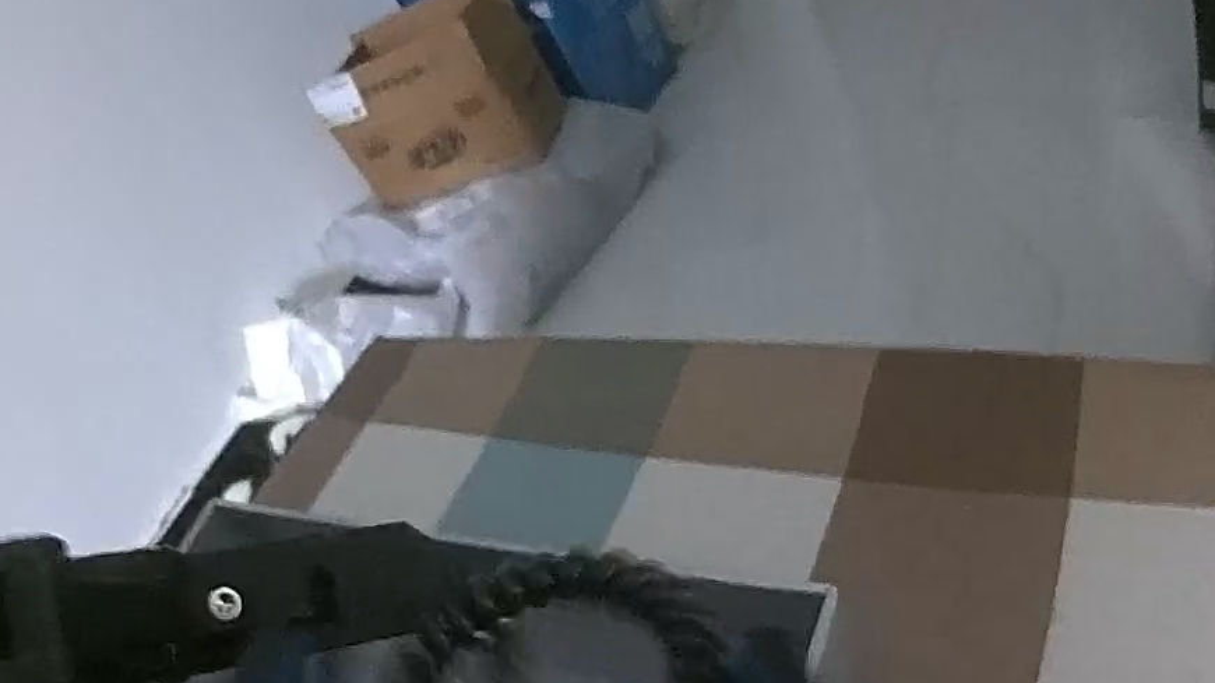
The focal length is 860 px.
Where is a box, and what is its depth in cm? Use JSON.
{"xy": [444, 91], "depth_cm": 102.1}
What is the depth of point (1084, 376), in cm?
19.6
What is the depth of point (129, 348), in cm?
99.7
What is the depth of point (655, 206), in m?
1.116
